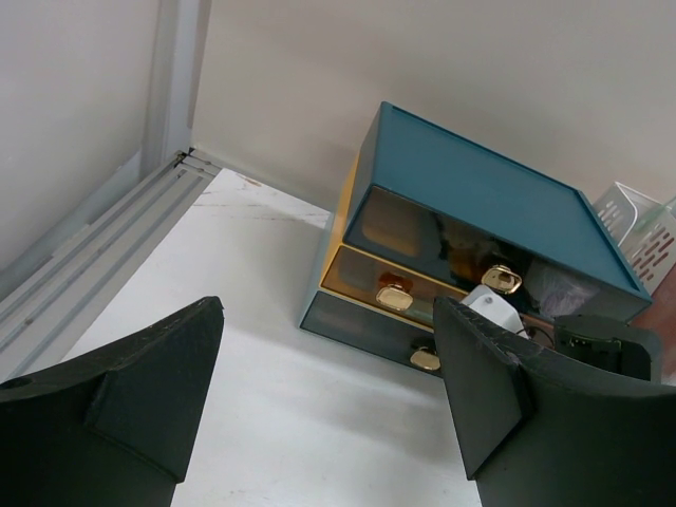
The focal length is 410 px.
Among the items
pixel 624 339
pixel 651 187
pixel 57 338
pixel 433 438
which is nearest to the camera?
pixel 624 339

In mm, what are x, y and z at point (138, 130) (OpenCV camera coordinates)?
(-357, -228, 724)

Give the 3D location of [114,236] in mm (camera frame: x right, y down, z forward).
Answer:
(-300, -31, 544)

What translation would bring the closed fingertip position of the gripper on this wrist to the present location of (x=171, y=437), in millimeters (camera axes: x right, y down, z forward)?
(-38, 30, -44)

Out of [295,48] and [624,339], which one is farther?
[295,48]

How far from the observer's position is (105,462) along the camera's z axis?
7.6 cm

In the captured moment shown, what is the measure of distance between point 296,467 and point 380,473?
9.3 centimetres

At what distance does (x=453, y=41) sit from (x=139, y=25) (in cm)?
44.6

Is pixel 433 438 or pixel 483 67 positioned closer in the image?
pixel 433 438

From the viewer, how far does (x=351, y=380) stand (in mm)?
503

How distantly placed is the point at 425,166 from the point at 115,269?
1.282 feet

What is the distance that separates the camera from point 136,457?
88 millimetres

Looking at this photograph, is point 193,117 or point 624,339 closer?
point 624,339

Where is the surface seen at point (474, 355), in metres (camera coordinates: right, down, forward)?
(0.033, 0.024, 0.102)

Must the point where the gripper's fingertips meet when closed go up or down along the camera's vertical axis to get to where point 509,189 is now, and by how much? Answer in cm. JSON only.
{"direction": "up", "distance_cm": 10.2}

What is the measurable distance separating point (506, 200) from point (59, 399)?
0.486 m

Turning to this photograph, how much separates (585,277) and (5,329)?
591mm

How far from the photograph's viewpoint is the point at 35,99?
436 millimetres

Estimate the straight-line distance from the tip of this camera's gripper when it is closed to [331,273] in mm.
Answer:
310

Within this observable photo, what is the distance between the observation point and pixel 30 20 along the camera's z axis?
38.9 cm

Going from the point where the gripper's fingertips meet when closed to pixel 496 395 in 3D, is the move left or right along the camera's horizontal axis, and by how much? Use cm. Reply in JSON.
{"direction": "right", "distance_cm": 3.9}

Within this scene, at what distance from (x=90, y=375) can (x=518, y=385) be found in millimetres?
81

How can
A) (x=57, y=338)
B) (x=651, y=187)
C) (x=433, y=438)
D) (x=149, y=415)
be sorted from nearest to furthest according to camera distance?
1. (x=149, y=415)
2. (x=57, y=338)
3. (x=433, y=438)
4. (x=651, y=187)

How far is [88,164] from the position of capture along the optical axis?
599mm

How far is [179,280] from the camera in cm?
51.3

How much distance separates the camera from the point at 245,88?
2.188ft

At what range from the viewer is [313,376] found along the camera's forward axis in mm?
487
